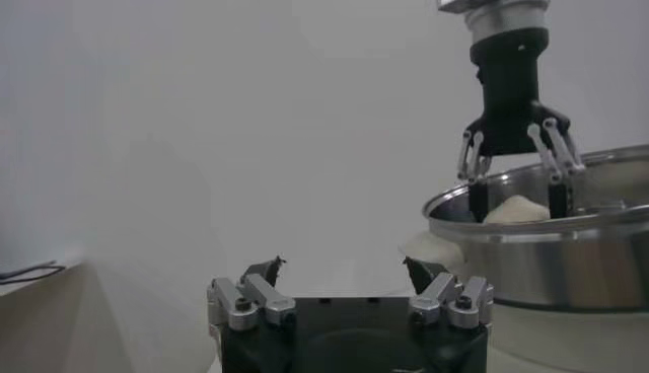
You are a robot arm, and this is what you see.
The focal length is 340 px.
- Calculate the distance from the spot at pixel <226, 55> to the steamer wall located at <568, 264>.
A. 322 millimeters
B. 670 millimeters
- B. 670 millimeters
- farther from camera: the steamer wall located at <568, 264> than the spot at pixel <208, 147>?
A. Yes
B. No
- B. No
- Estimate depth: the spot at pixel <595, 294>.
A. 489 millimeters
B. 114 millimeters
C. 55 millimeters
D. 236 millimeters
- D. 236 millimeters
- Need the camera-distance difference: the spot at pixel <35, 177> minus the spot at pixel <614, 287>.
A. 465 millimeters
B. 316 millimeters
C. 214 millimeters
D. 145 millimeters
- A. 465 millimeters
- Can you measure the spot at pixel <508, 190> to the spot at pixel <595, 294>?
A. 260 millimeters
B. 627 millimeters
C. 404 millimeters
D. 167 millimeters
- A. 260 millimeters
- Range to the spot at pixel <23, 124>?
A. 1497 millimeters
B. 2214 millimeters
C. 685 millimeters
D. 1012 millimeters
- C. 685 millimeters
- The spot at pixel <508, 190> vs the spot at pixel <226, 55>, which is nearer the lens?
A. the spot at pixel <508, 190>
B. the spot at pixel <226, 55>
- A. the spot at pixel <508, 190>
